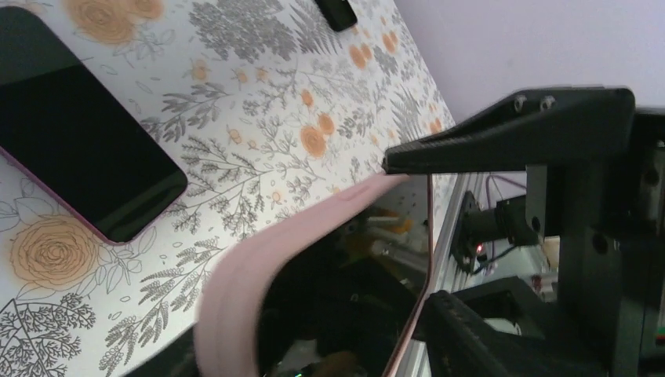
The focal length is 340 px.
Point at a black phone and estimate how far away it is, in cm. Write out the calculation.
Location: (74, 140)
Endpoints: (20, 167), (104, 88)
Span in pixels = sqrt((104 - 20)**2 + (167 - 88)**2) = 115 px
Physical span ~ 7.2 cm
Distance = focal length * physical span / span in pixels = 340 * 7.2 / 115 = 21.3 cm
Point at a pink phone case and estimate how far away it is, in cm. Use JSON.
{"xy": [231, 316], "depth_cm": 6.6}
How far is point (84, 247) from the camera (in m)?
0.202
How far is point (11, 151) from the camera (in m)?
0.186
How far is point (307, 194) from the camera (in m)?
0.361
